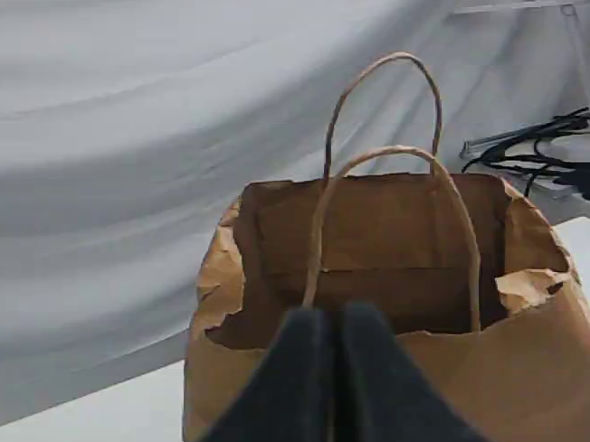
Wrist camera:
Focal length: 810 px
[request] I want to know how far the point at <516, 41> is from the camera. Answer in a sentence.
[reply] From the viewpoint of this photo, the point at <516, 41> is 1.71 metres away.
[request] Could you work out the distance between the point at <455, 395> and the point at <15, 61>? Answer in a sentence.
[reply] In the real scene, the point at <455, 395> and the point at <15, 61> are separated by 1.01 metres, point to point.
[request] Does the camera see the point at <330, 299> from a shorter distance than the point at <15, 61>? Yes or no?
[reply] yes
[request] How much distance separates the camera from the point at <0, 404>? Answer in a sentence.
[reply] The distance between the lens and the point at <0, 404> is 1.38 metres.
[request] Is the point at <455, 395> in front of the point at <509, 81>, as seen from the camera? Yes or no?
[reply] yes
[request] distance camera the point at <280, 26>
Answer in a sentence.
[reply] The distance from the camera to the point at <280, 26> is 1.35 metres.
